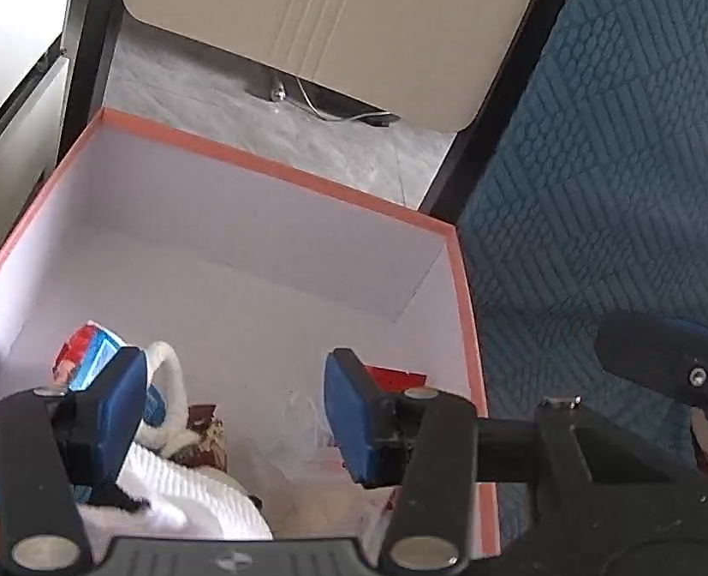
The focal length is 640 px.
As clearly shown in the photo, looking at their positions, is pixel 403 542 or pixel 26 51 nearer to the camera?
pixel 403 542

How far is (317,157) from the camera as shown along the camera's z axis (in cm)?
156.9

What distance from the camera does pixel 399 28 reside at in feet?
1.534

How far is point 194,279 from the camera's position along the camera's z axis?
21.65 inches

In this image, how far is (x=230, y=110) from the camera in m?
1.555

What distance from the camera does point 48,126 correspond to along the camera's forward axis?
90.3cm

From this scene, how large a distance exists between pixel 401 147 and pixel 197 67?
59.7 centimetres

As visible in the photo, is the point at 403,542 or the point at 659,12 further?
the point at 659,12

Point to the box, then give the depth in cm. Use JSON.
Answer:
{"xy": [381, 261], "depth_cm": 56.1}

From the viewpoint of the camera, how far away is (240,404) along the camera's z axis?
0.480m

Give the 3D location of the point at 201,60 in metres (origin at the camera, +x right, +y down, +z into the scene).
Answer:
(-0.404, -0.616, 1.668)

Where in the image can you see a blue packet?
[89,361]

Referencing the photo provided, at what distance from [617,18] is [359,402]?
1.440ft

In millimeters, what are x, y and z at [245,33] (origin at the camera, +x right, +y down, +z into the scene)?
(-80, -195, 472)

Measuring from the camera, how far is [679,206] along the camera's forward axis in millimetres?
545

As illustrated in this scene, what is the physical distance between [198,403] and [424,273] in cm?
22.3

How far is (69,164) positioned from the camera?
43.3 cm

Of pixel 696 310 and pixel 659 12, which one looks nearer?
pixel 659 12

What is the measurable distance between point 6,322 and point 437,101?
362 mm
